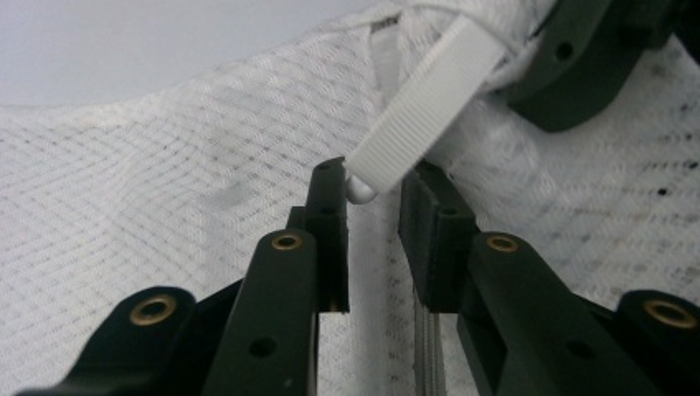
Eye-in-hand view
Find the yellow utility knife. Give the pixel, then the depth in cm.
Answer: no yellow utility knife visible
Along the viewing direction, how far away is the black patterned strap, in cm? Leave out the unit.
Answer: can't see any black patterned strap
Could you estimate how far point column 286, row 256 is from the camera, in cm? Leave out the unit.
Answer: 7.4
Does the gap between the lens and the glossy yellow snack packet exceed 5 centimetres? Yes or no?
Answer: not in frame
